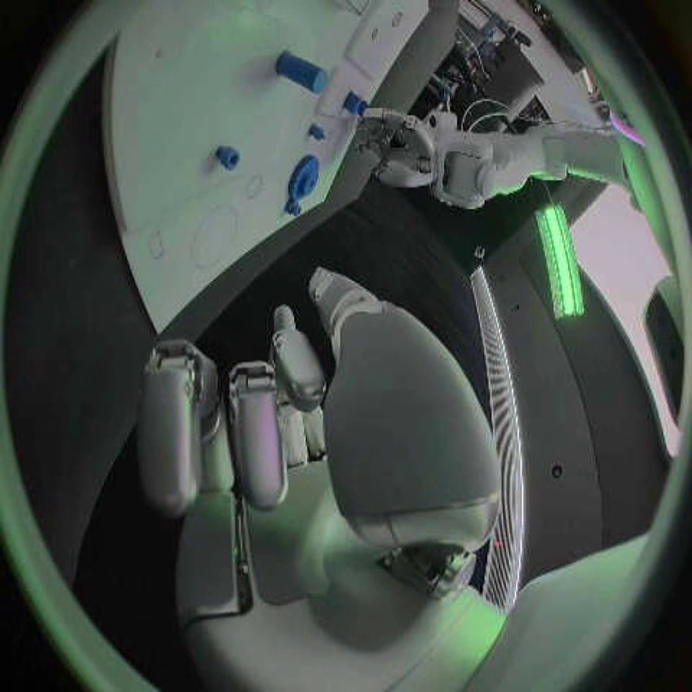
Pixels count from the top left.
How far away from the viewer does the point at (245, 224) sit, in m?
Somewhere near 0.205 m.
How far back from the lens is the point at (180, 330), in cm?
I'd estimate 20.2 cm.
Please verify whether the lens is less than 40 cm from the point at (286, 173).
yes
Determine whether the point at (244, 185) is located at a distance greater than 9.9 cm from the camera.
yes
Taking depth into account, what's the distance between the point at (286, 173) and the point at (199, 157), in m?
It's about 0.148 m.
